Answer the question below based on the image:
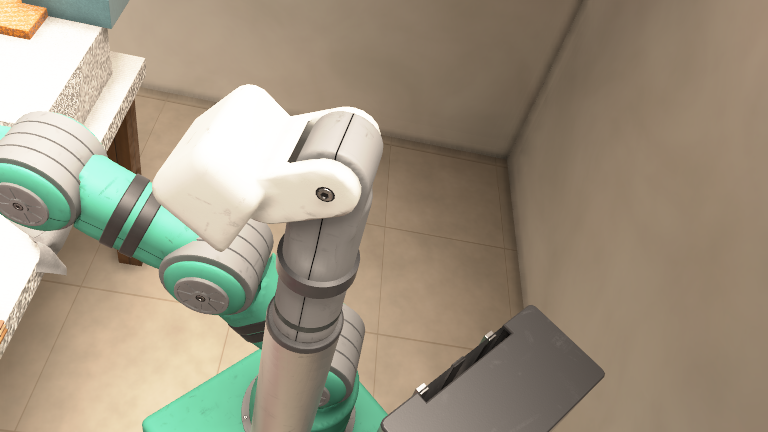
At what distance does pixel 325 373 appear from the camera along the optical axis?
468 millimetres

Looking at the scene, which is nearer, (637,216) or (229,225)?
(229,225)

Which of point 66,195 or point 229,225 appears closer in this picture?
point 229,225

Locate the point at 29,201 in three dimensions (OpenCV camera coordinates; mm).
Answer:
(-352, -14, 644)

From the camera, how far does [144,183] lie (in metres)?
0.694

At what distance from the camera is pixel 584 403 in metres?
1.667

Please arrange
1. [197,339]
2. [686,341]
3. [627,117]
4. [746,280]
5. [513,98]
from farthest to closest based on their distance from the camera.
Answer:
[513,98] > [197,339] > [627,117] > [686,341] > [746,280]

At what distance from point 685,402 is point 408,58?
155.6 centimetres

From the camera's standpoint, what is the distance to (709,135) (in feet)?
4.402

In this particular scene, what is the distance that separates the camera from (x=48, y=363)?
1.749 meters

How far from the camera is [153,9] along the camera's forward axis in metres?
2.299

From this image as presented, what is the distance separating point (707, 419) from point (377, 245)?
127.2 cm

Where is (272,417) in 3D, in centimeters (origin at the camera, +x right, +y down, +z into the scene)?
(-8.6, 15.6, 50.1)

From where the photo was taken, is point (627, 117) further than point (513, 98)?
No

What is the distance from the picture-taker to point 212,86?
8.311 ft

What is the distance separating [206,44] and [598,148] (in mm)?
1447

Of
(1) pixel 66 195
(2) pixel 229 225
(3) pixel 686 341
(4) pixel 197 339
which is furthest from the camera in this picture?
(4) pixel 197 339

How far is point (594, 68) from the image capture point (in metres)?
1.993

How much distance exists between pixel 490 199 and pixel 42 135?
80.50 inches

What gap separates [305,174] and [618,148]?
1.584m

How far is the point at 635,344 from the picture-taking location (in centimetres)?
147.8

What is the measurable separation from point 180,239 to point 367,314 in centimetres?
141.9

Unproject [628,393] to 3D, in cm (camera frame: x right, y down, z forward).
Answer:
(55.4, 40.2, 146.9)
